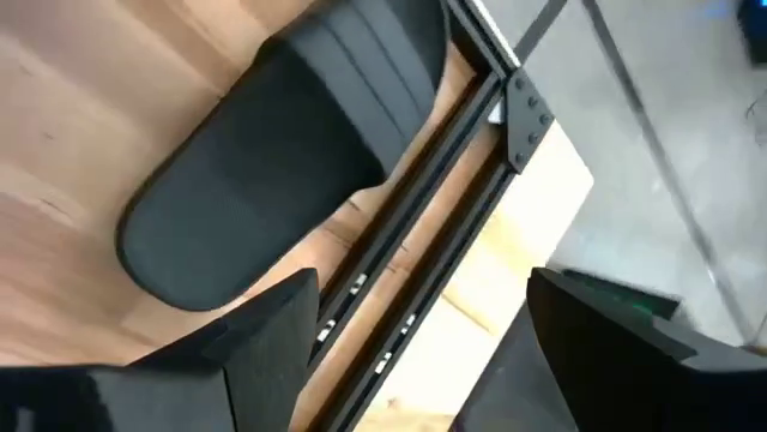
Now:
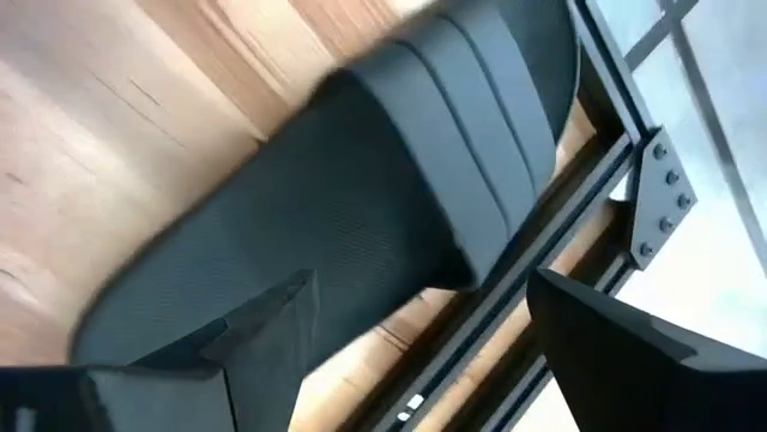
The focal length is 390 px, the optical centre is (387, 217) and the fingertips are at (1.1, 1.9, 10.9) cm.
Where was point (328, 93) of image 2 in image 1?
[267, 56]
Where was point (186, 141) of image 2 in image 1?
[165, 100]
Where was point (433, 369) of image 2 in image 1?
[368, 256]
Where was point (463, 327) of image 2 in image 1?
[386, 226]
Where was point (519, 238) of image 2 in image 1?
[422, 157]
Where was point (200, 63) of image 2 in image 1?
[169, 42]
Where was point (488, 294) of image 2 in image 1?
[402, 200]
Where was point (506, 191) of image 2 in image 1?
[404, 118]
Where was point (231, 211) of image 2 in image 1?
[207, 149]
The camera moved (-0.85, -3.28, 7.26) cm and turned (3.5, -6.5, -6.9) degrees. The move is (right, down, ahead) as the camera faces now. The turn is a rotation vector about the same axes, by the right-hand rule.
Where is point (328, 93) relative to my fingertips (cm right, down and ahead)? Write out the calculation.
In image 1: (267, 56)
Lens distortion: small, but the point shifts too little to triangulate reliably
Depth ≈ 15.9 cm
Right of the camera = (x - centre x) · depth / focal length = (328 - 387) · 15.9 / 390 = -2.4 cm
Down from the camera = (y - centre y) · depth / focal length = (93 - 217) · 15.9 / 390 = -5.1 cm
Offset = (right, down, depth) - fingertips = (-2.4, -5.1, 15.9) - (1.1, 1.9, 10.9) = (-3.5, -7.0, 5.0) cm
Between the fingers? no
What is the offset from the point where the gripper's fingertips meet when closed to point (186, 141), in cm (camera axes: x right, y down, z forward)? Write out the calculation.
In image 1: (165, 100)
Lens distortion: small
With the camera's turn undone = (165, 100) rotated by (-3.5, 6.5, 6.9) degrees = (236, 110)
Shift in x = 236 - 186 = 50 px
Pixels from centre = 236 - 387 = -151 px
Depth = (focal length · move right - pixels from centre · move ahead) / shift = (390 · (-0.85) - (-151) · 7.26) / 50 = (-331.5 - (-1096.26)) / 50 = 764.76 / 50 = 15.3 cm
Right of the camera = (x - centre x) · depth / focal length = (186 - 387) · 15.3 / 390 = -7.9 cm
Down from the camera = (y - centre y) · depth / focal length = (141 - 217) · 15.3 / 390 = -3.0 cm
Offset = (right, down, depth) - fingertips = (-7.9, -3.0, 15.3) - (1.1, 1.9, 10.9) = (-9.0, -4.9, 4.4) cm
Between the fingers? no
